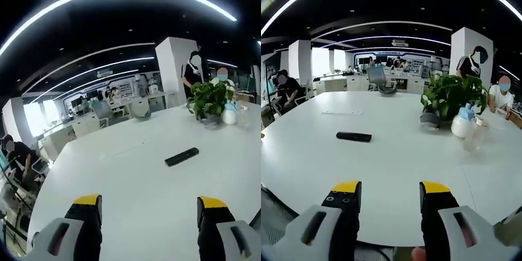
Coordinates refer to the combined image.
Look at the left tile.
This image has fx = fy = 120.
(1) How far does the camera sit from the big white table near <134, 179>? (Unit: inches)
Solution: 15
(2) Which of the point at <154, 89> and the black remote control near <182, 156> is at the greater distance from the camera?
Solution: point at <154, 89>
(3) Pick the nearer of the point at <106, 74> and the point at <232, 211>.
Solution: point at <232, 211>
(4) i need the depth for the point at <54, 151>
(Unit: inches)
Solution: 106
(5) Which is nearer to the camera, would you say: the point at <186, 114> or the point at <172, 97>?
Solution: point at <186, 114>
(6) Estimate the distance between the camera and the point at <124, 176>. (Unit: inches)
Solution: 16
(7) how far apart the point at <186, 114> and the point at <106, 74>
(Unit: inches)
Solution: 209
